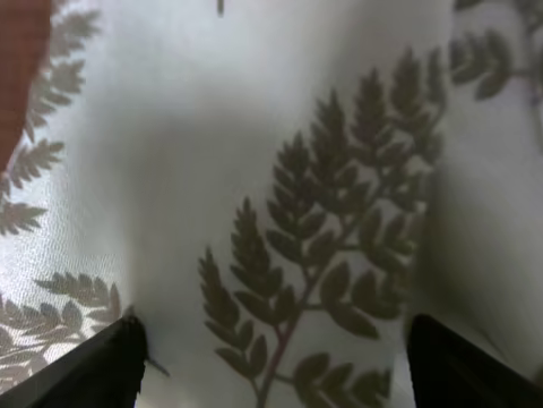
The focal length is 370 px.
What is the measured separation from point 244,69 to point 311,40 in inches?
0.59

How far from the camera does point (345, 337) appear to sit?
0.246 feet

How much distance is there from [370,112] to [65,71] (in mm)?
64

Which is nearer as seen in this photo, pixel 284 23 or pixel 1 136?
pixel 284 23

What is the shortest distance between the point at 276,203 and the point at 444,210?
4.3 centimetres

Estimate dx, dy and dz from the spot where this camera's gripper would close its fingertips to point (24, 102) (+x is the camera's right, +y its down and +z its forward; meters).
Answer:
(-0.080, -0.067, 0.024)

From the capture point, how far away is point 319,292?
0.249 ft

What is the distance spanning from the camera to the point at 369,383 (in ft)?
0.243

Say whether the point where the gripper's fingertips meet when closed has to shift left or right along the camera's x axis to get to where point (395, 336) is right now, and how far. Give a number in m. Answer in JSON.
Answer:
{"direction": "right", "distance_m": 0.026}

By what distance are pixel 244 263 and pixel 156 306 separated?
0.027 m

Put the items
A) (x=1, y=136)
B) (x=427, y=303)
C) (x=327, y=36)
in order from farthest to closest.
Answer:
(x=1, y=136) → (x=427, y=303) → (x=327, y=36)

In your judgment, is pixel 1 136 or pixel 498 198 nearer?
pixel 498 198

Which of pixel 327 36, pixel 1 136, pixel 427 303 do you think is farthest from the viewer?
pixel 1 136

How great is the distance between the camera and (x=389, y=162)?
0.073m

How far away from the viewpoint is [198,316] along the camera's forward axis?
86 millimetres

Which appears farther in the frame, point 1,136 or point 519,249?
point 1,136

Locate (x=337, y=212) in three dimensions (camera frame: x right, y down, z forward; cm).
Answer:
(1.3, 0.2, 7.5)

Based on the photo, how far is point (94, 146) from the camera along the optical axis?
0.265ft

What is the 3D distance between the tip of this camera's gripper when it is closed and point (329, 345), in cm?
2.4

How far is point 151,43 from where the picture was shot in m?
0.077

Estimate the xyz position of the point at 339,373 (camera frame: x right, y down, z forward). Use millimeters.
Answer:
(14, 35, 75)

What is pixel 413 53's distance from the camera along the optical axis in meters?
0.072

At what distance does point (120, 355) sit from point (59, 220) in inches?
1.33

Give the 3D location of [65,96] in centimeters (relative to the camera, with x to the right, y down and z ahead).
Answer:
(-4.4, -2.3, 7.8)

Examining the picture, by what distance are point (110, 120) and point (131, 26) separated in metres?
0.020

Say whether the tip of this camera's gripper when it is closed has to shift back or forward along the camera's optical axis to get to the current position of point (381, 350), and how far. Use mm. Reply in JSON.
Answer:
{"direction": "back", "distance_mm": 21}

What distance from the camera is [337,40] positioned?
7.3 cm
